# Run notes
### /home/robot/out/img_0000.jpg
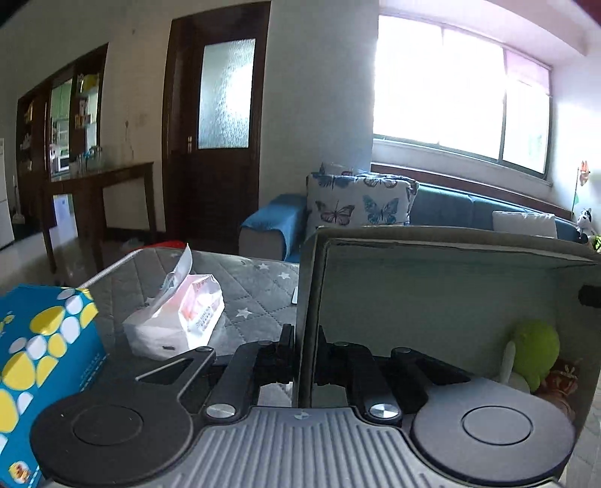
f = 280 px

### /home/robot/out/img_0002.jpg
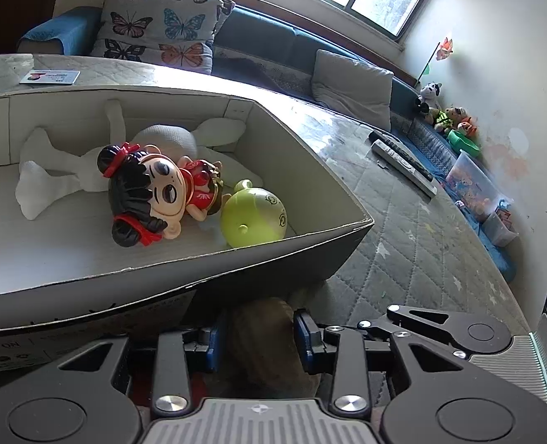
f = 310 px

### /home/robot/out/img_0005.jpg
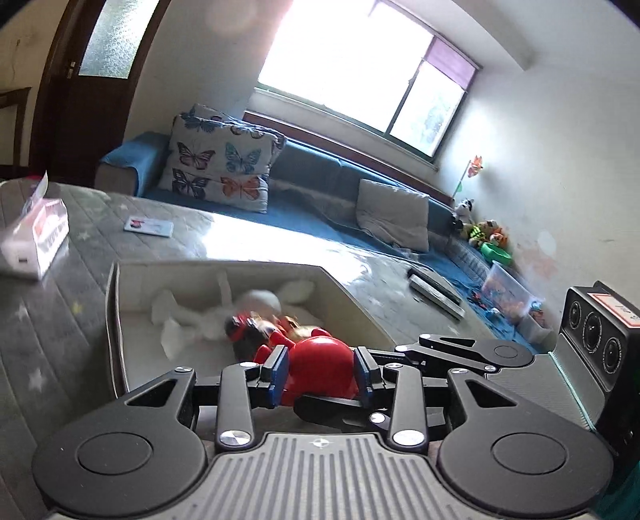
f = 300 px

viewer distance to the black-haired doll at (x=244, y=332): 0.9 ft
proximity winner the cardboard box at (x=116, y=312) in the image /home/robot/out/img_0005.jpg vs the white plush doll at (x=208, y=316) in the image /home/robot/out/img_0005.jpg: The cardboard box
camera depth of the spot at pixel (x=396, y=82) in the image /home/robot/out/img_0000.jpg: 6.7 ft
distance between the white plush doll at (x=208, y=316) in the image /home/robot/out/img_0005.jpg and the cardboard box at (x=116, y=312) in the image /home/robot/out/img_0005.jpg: 0.4 ft
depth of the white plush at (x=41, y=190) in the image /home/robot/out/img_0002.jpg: 0.6 ft
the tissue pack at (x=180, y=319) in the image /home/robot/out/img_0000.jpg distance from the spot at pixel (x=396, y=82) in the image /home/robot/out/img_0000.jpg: 8.7 ft
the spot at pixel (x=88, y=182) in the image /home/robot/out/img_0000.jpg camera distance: 4.6 ft
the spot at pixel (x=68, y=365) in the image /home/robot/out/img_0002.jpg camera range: 0.2 ft
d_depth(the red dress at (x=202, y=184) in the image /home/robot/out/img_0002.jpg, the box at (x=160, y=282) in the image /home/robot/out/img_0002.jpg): 0.3 ft
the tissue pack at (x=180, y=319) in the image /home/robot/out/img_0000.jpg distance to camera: 0.9 ft
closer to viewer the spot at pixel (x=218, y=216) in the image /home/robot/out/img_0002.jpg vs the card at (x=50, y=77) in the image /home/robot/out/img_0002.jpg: The spot at pixel (x=218, y=216) in the image /home/robot/out/img_0002.jpg
